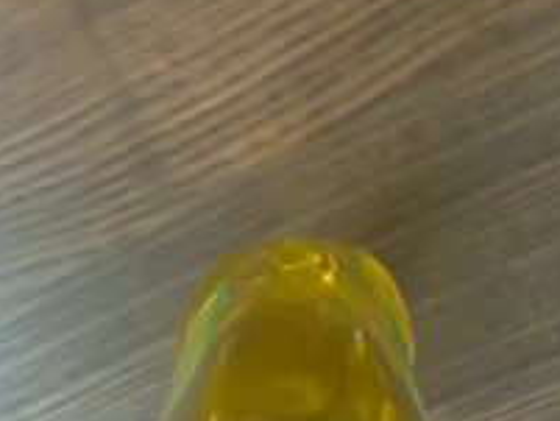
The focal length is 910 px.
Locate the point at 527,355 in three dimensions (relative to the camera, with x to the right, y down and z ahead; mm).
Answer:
(60, 35, 214)

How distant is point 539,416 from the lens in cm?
21.5

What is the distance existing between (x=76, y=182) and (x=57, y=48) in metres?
0.031

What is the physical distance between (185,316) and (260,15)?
7.2cm

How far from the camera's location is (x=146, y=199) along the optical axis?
0.217 meters

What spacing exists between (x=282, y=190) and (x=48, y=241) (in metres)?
0.058

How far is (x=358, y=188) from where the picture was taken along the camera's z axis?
213mm

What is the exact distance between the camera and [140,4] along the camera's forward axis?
213mm

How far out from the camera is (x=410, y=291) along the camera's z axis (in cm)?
21.4

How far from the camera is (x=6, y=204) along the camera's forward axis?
0.220 meters

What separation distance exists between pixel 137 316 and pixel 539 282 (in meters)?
0.097

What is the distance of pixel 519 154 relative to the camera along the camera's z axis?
210 millimetres

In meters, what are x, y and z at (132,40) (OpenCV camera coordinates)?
(-0.034, -0.038, 0.214)

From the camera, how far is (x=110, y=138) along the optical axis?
21.6 cm

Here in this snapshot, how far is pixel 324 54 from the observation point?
21.1 cm

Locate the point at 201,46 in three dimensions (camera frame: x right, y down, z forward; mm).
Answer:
(-18, -37, 213)
